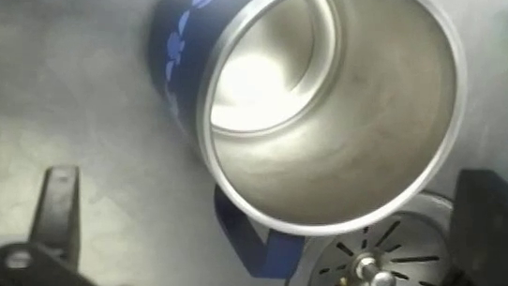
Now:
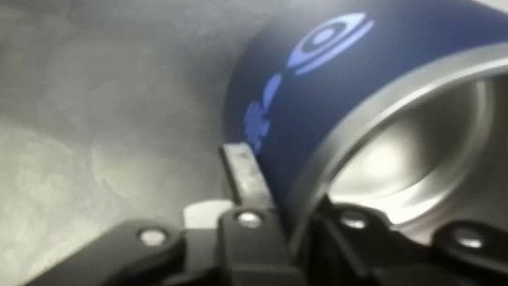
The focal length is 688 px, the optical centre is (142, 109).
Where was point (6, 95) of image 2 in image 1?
[9, 65]
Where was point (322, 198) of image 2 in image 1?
moved
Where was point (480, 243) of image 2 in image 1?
on the gripper
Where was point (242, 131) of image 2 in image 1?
moved
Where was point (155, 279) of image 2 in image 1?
on the gripper
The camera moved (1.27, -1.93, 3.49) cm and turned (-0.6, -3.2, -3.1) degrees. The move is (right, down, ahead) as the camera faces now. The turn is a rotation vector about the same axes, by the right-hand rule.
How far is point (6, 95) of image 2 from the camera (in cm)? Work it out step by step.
Match in image 1: (9, 65)
Lens distortion: small
Corrected for the turn = (9, 65) rotated by (0.6, 3.2, 3.1) degrees = (51, 52)
Shift in x = 51 - 6 = 45 px
Pixels from centre = 51 - 142 = -91 px
Depth = (focal length * move right - pixels from centre * move ahead) / shift = (688 * 1.27 - (-91) * 3.49) / 45 = (873.76 - (-317.59)) / 45 = 1191.35 / 45 = 26.5 cm
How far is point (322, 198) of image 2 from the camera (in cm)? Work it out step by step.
Match in image 1: it moved, so can't triangulate
Estimated depth: about 13.2 cm
